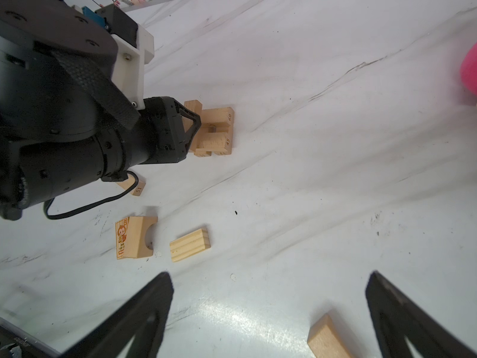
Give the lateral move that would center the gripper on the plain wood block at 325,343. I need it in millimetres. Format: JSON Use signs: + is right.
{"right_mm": 61}

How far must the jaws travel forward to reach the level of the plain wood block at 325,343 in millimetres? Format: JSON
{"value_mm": 46}

